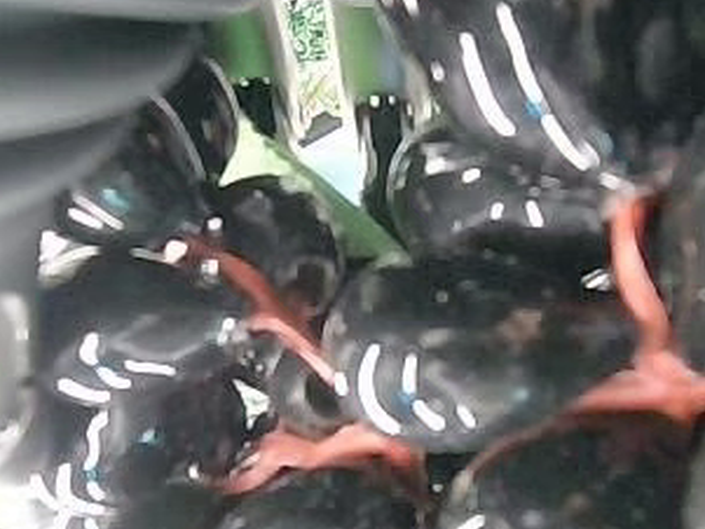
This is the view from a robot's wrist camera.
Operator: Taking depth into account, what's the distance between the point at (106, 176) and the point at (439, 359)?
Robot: 4.7 centimetres
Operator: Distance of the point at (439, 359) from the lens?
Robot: 6.8 centimetres
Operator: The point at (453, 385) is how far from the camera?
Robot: 6.7 centimetres
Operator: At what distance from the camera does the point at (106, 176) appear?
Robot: 9.0 centimetres
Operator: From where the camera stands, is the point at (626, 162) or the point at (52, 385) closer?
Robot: the point at (626, 162)
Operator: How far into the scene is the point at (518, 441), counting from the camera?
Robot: 6.7 centimetres
